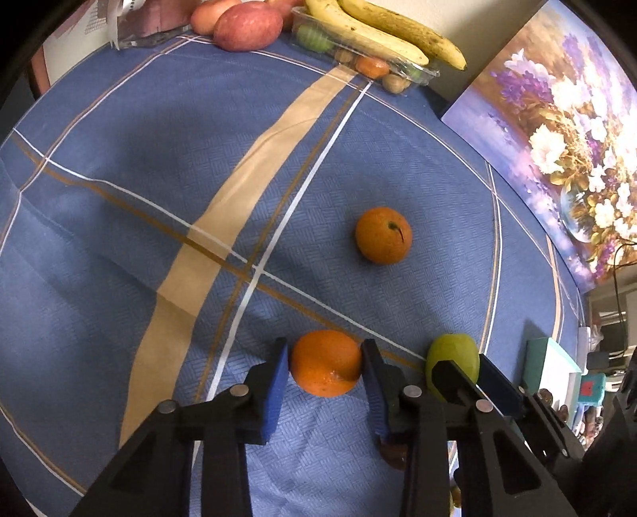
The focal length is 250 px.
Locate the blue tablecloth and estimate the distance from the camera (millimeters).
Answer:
[120,219], 105 millimeters

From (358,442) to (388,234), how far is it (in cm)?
12.8

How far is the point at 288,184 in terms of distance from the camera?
0.146 metres

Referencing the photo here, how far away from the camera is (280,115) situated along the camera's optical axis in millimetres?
157

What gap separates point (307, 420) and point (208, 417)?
7.2 centimetres

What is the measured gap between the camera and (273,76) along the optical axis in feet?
0.552

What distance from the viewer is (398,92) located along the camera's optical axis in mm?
218

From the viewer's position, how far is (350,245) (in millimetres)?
151

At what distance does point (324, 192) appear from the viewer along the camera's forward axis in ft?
0.502

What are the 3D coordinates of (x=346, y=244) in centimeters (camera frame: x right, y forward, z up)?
(1.5, 15.0, 2.2)

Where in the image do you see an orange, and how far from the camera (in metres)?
(325,368), 0.102 metres

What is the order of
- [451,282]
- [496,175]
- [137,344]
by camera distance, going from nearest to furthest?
[137,344]
[451,282]
[496,175]

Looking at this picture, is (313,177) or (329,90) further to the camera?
(329,90)

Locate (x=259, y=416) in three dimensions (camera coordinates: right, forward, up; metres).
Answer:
(-0.019, 0.066, -0.043)

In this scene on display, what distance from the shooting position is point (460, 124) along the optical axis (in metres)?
0.236

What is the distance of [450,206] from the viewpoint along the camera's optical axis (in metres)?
0.195

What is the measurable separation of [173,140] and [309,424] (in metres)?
0.202

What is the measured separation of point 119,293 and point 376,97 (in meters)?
0.287

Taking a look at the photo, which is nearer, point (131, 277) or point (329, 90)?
point (131, 277)
